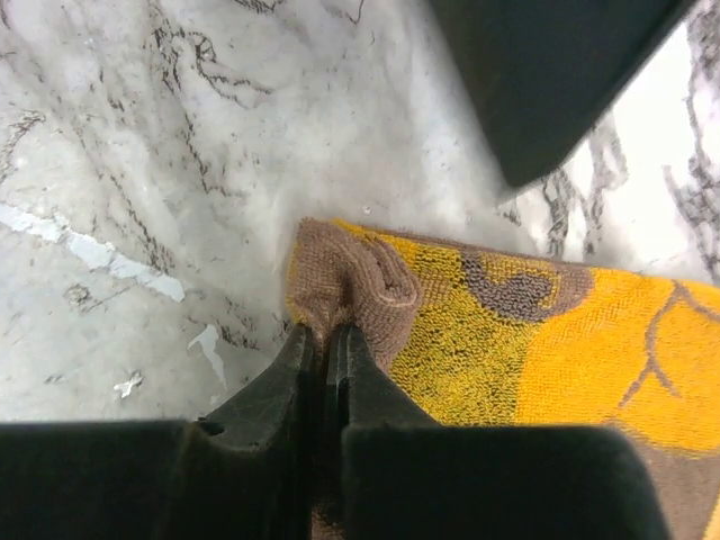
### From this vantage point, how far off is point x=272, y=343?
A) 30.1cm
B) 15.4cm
B)

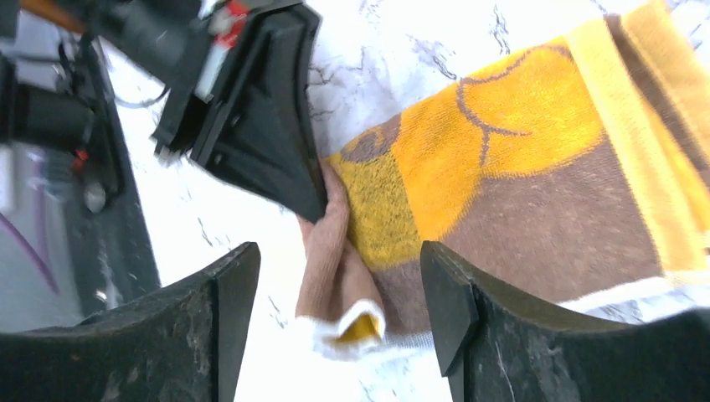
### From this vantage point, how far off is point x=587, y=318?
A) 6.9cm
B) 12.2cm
A)

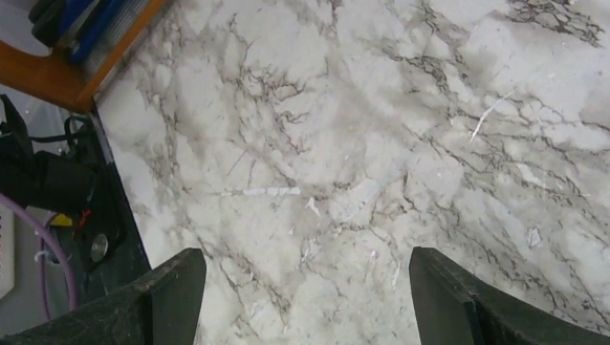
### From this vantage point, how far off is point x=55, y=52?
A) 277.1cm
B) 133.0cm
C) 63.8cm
C)

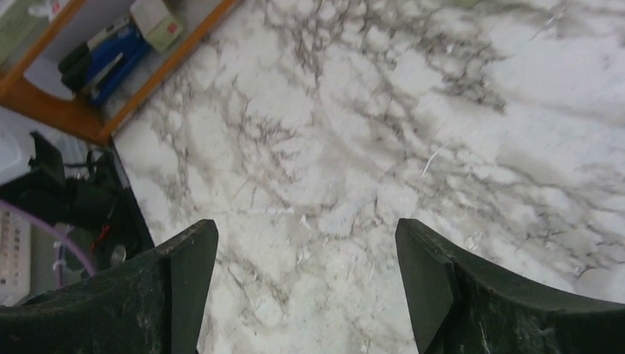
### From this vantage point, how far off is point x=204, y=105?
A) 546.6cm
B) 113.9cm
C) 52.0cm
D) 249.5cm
C)

